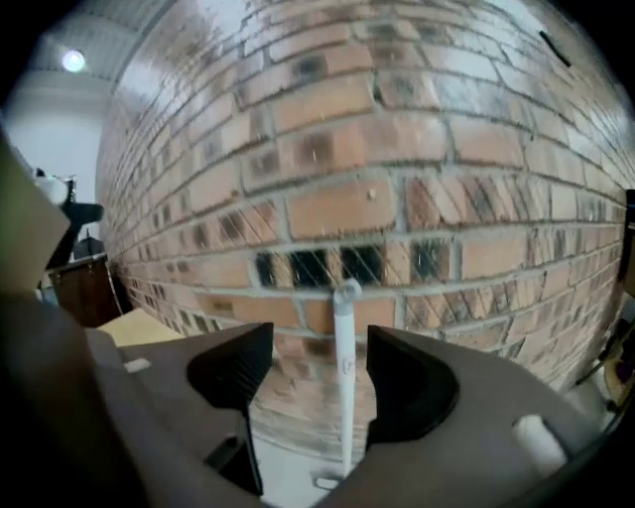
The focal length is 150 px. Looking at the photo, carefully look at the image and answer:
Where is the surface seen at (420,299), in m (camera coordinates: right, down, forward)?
(0.115, 0.052, 0.148)

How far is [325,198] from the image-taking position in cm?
15.0

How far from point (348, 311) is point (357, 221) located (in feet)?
0.31

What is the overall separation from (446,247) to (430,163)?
8.5 centimetres

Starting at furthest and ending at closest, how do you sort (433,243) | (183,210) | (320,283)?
(183,210) > (320,283) > (433,243)

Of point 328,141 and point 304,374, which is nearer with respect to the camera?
point 328,141

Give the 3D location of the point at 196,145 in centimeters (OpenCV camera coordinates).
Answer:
(-19.9, -17.6, 17.7)

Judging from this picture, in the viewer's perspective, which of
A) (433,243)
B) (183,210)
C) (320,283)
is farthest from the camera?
(183,210)

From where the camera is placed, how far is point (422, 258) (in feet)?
0.45

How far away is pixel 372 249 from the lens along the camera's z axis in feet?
0.49

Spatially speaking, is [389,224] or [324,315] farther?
[324,315]

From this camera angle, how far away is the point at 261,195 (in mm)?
167

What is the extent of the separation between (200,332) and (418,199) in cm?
47.8

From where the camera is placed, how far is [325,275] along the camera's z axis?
0.560 feet

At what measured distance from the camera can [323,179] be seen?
0.15m

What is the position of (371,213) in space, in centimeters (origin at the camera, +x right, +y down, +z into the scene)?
(5.3, -4.0, 14.2)

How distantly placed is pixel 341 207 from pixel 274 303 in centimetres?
15.2

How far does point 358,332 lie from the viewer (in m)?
0.18

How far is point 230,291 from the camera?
0.724 ft

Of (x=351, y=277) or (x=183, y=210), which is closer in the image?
(x=351, y=277)

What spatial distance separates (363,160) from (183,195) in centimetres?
28.9

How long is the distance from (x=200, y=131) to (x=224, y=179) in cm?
11.7

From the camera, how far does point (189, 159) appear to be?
186mm
